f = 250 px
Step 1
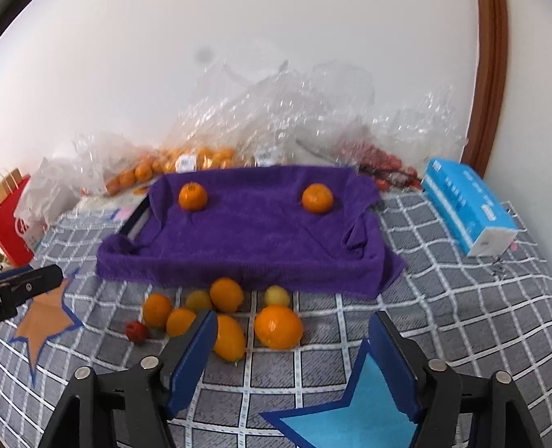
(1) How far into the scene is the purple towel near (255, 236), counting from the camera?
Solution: 0.311 metres
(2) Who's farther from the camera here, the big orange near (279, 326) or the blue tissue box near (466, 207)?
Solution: the blue tissue box
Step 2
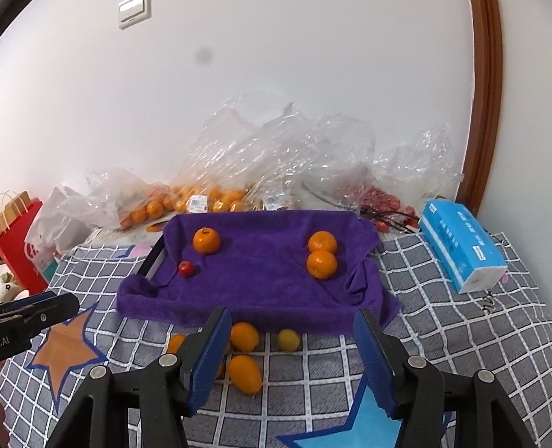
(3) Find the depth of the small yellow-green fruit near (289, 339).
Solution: 0.243 metres
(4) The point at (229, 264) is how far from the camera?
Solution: 0.369 metres
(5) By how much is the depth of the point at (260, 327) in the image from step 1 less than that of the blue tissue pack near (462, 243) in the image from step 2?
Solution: 0.081 metres
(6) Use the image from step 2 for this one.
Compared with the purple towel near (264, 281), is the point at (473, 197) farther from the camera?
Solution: yes
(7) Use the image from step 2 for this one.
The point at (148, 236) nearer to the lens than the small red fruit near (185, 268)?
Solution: no
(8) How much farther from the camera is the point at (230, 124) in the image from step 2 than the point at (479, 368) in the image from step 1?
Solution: 0.290 metres
